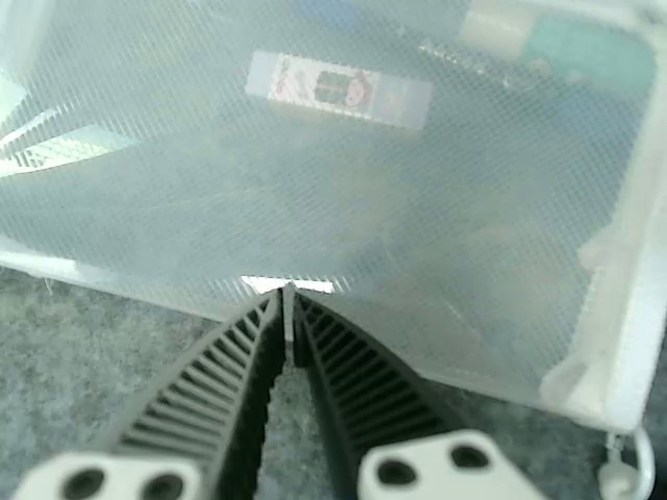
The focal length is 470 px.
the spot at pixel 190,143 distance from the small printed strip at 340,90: 2.3 inches.
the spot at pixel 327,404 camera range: 3.2 inches.
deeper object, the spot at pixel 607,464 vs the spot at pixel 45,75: The spot at pixel 45,75.
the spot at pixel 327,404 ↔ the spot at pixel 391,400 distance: 0.4 inches.
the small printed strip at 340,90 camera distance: 6.5 inches.
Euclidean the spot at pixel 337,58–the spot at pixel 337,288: 3.2 inches.
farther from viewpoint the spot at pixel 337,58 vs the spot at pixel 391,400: The spot at pixel 337,58.
